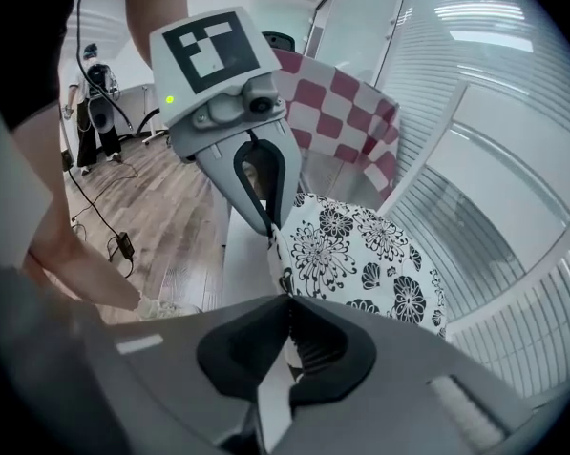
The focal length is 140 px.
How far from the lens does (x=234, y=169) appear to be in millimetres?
126

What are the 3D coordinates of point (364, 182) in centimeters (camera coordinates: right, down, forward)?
(31.8, -18.0, 51.6)

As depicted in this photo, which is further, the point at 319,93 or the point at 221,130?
the point at 319,93

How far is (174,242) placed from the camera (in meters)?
0.658

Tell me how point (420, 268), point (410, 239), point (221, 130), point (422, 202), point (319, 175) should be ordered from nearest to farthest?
point (221, 130) < point (420, 268) < point (410, 239) < point (422, 202) < point (319, 175)

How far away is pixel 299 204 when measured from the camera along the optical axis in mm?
310

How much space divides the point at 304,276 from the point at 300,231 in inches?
3.51

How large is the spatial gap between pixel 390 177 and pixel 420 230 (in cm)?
19.0

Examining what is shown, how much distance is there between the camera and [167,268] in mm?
560

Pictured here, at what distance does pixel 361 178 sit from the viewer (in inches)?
20.39

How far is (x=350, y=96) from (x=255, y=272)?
0.514 meters

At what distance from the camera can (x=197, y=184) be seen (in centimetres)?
104.1

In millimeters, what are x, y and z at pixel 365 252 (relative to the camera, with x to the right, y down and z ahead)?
(154, 48, 252)

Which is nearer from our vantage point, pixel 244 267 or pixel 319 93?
pixel 244 267

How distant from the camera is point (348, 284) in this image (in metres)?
0.208

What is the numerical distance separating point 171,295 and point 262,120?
711 mm

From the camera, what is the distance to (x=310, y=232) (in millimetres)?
273

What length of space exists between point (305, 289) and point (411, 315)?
0.188m

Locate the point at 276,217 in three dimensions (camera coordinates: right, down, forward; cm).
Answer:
(-0.9, -1.2, 15.7)

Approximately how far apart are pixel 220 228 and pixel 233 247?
441mm

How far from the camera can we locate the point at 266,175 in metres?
0.164

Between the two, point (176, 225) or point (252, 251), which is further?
point (176, 225)

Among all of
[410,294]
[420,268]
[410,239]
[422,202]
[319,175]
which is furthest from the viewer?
[319,175]
